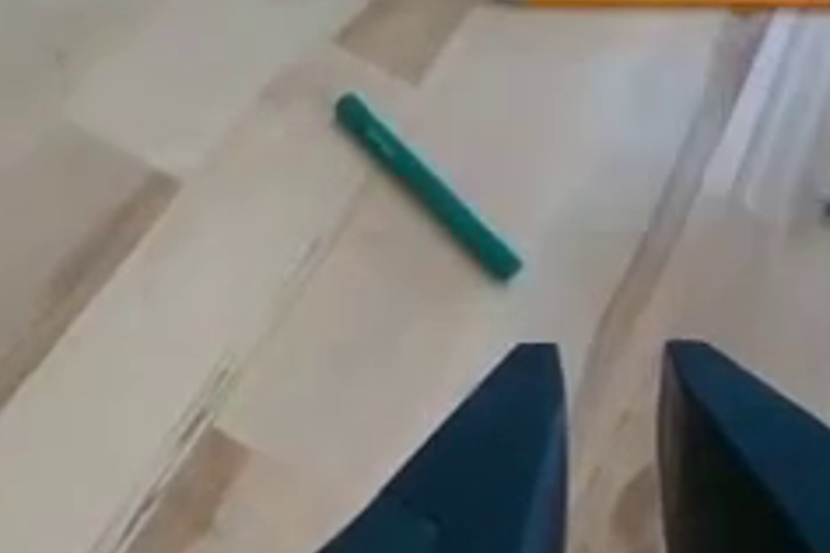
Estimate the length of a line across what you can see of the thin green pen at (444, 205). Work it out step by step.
Real size ≈ 7.5 cm
Edge pixels: (339, 101), (513, 274)
Size in the image = √((513 - 339)² + (274 - 101)²) = 245 px
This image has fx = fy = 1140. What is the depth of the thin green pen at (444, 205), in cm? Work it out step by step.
Depth = focal length × real size / size in the image = 1140 × 7.5 / 245 = 34.9 cm
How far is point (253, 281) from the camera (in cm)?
30.9
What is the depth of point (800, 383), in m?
0.334
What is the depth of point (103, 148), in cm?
32.0
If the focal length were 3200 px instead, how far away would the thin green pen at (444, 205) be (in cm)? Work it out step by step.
Depth = focal length × real size / size in the image = 3200 × 7.5 / 245 = 98.0 cm
